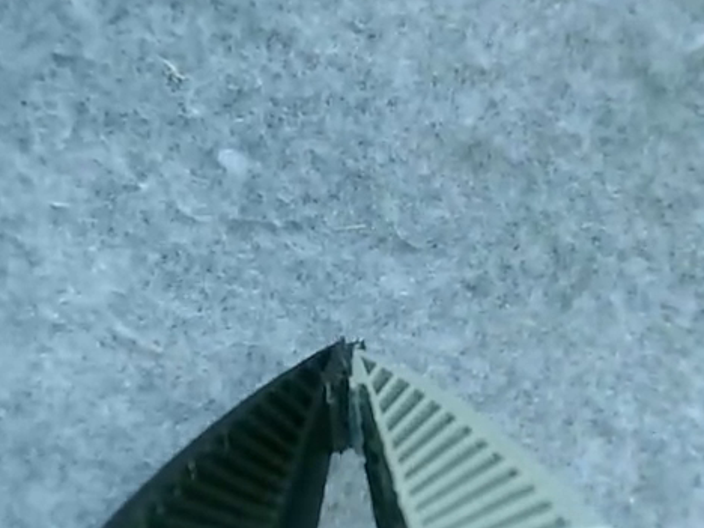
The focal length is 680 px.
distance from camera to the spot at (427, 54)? 12.4 centimetres
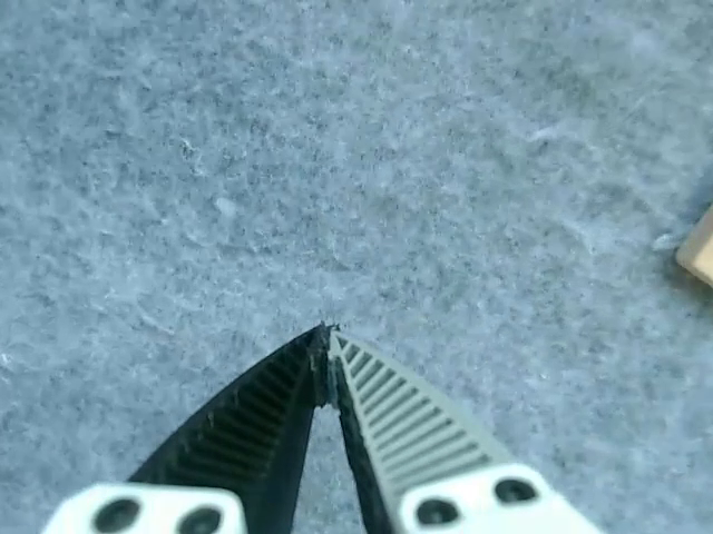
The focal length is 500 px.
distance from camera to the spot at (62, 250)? 14.4 centimetres
